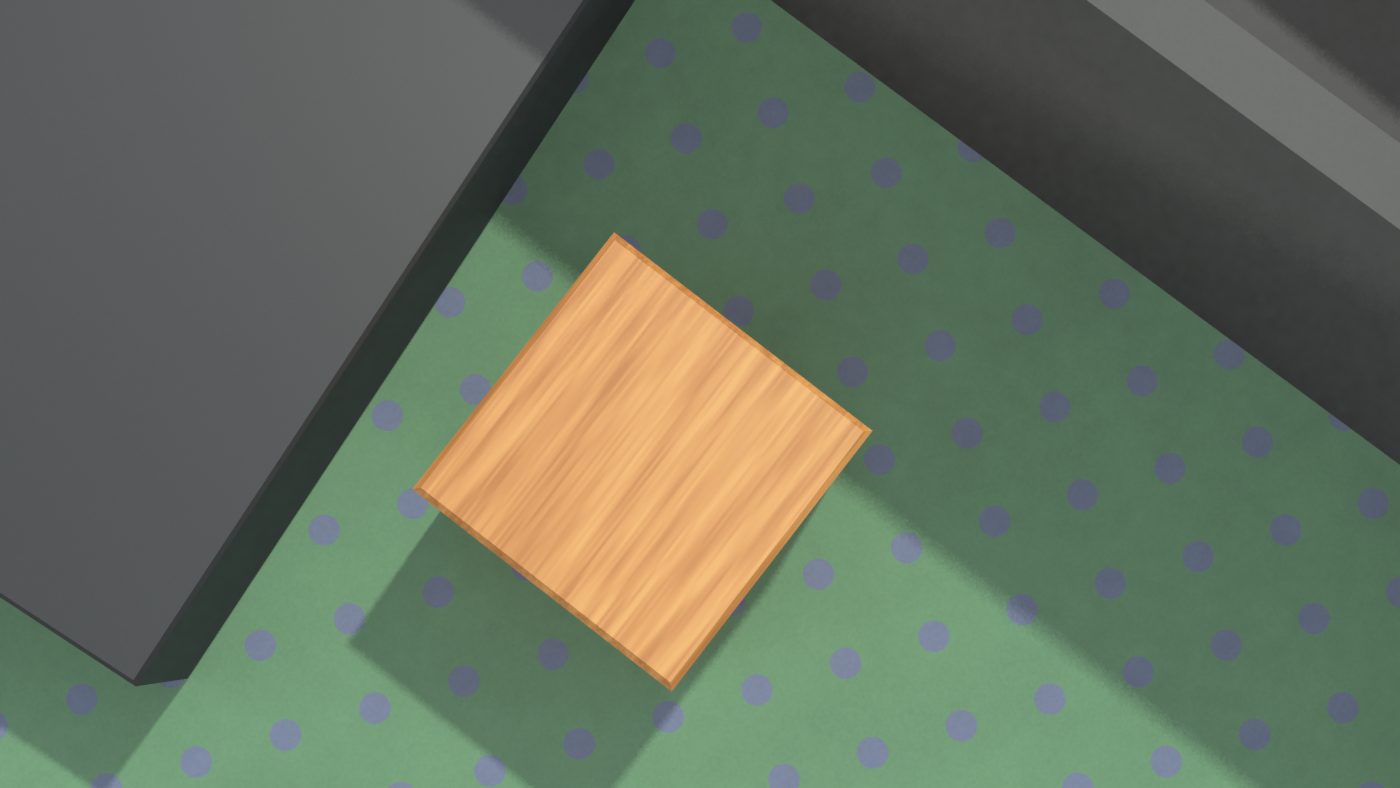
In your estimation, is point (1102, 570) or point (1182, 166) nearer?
point (1182, 166)

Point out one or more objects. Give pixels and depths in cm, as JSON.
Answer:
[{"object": "cube", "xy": [642, 461], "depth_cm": 39.6}]

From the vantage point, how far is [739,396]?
39.7cm

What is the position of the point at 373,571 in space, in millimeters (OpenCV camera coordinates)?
(-62, 34, 450)

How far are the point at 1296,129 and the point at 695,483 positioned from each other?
0.12 metres

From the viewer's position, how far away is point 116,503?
0.41 metres

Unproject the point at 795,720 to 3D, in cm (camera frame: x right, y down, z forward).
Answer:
(1.8, 6.2, 44.8)

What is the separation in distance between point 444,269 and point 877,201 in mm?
85

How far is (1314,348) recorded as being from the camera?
1.377ft

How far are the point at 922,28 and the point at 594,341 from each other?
7.9 cm

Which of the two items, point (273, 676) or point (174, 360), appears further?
point (273, 676)

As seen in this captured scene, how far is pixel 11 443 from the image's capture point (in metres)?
0.41

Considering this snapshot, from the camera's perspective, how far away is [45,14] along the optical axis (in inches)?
16.33

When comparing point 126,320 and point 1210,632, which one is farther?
point 1210,632

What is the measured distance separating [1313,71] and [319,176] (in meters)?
0.19

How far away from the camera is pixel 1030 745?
0.45 meters

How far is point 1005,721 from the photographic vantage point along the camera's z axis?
448mm

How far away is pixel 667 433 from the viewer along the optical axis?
1.301ft
